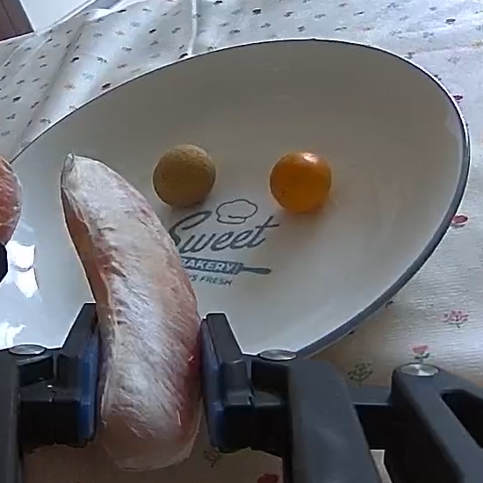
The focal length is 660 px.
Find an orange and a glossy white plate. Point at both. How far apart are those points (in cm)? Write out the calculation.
Orange: at (298, 175), depth ≈ 24.9 cm
Glossy white plate: at (293, 282), depth ≈ 22.7 cm
Offset across the image ≈ 3.8 cm
Depth offset = 24.9 − 22.7 = 2.2 cm
Total distance = √(offset across the image² + depth offset²) = √(3.8² + 2.2²) = 4.4 cm
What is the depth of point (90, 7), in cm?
117.8
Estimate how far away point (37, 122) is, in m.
0.407
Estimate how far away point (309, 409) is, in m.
0.079
